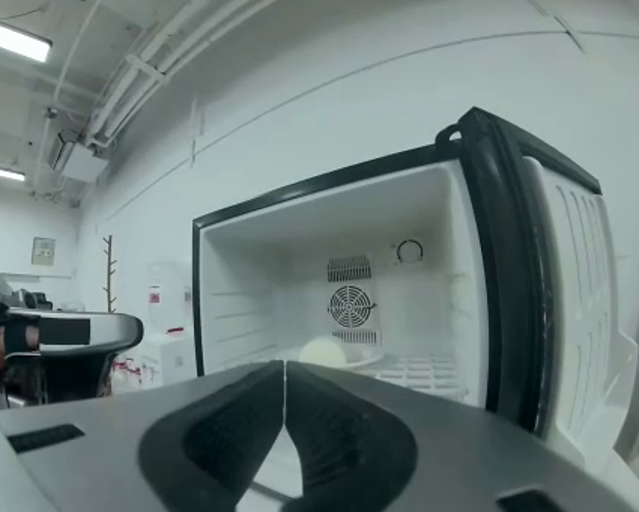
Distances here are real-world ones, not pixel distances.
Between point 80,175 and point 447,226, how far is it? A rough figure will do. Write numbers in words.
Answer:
three hundred ninety-three centimetres
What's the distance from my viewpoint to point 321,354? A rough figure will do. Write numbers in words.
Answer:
thirty-two centimetres
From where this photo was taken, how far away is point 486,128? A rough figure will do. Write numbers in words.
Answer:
sixteen centimetres
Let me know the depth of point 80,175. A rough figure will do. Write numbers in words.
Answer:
one hundred ninety-seven centimetres
